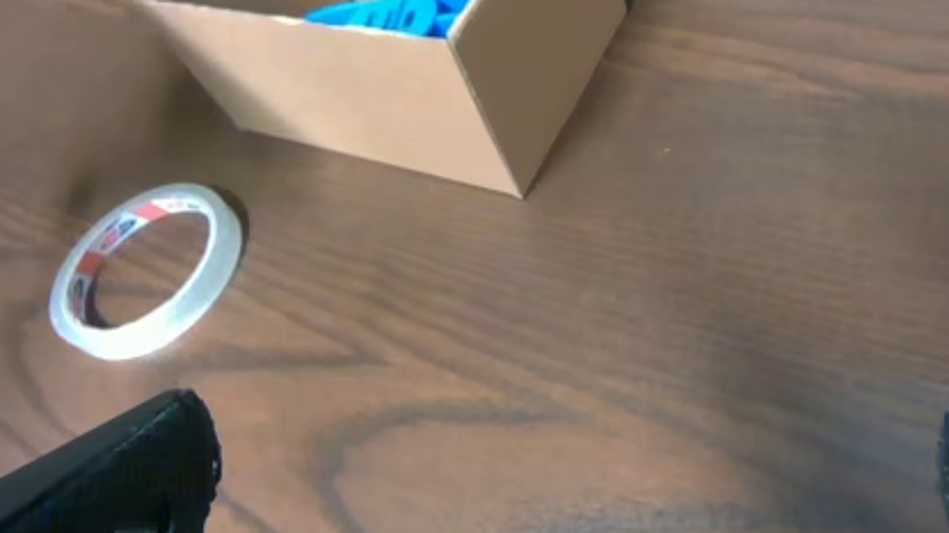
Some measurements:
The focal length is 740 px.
Operator: In which lateral direction, left or right, does the tape roll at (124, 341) sit relative to the gripper?
Robot: Left
Operator: What's the distance from my viewpoint to the tape roll (inches)?
Robot: 13.5 inches
